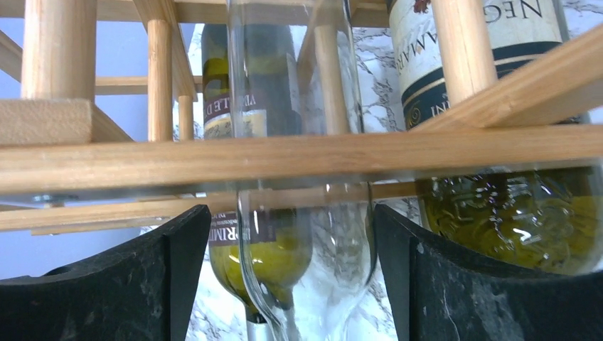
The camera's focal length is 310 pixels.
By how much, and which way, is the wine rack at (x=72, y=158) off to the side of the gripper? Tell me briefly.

Best guess: 1.4 inches left.

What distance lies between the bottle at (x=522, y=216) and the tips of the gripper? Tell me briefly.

About 3.8 inches from the bottle at (x=522, y=216).

